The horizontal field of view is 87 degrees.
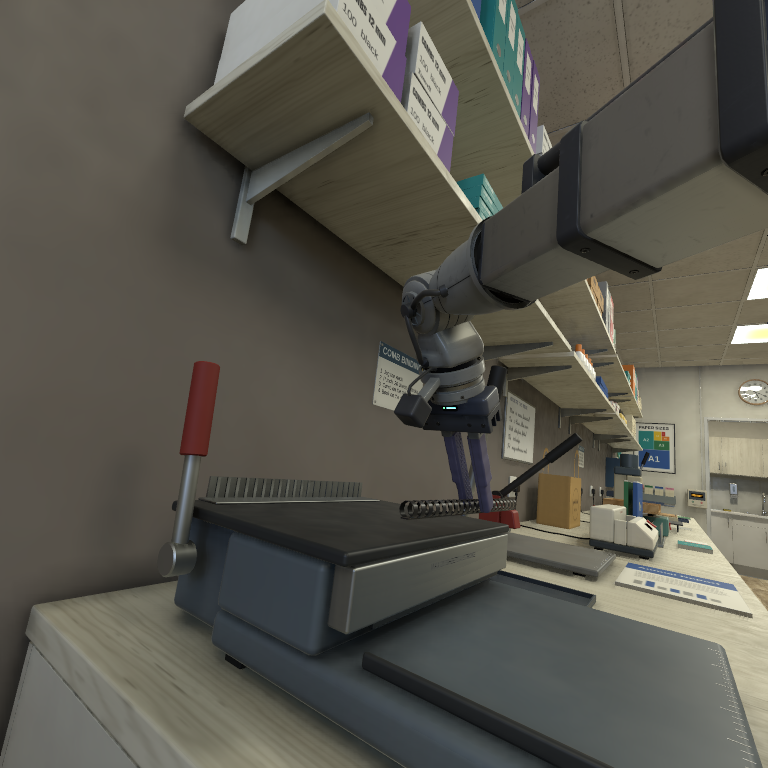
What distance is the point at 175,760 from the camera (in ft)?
0.84

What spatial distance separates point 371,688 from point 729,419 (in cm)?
606.0

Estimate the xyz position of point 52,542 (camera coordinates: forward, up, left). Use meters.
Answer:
(0.446, -0.174, 0.365)

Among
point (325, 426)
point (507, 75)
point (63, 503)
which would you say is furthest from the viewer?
point (507, 75)

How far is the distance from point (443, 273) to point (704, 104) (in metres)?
0.20

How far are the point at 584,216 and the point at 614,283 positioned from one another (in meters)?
3.60

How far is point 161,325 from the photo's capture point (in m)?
0.54

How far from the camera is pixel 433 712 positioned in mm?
259

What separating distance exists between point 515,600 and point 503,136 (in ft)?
3.18

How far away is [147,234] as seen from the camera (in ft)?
1.74

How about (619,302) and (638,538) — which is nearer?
(638,538)

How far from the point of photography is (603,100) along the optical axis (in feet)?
5.70

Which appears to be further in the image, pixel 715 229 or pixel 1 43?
pixel 1 43

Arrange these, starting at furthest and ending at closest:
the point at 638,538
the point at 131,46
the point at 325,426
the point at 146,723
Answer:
the point at 638,538 → the point at 325,426 → the point at 131,46 → the point at 146,723

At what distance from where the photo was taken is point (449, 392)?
415mm

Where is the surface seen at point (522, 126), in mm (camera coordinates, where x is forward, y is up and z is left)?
(938, 595, -320)

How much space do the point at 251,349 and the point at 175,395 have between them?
0.14 metres

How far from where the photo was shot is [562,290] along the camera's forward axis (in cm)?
168.5

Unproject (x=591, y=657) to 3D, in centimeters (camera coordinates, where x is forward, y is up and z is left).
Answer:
(37.1, -25.0, -19.0)

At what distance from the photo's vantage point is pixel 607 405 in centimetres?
216.1

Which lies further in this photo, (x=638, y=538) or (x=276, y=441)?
(x=638, y=538)

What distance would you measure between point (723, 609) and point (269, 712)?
83.4cm

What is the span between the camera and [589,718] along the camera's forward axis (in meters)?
0.27
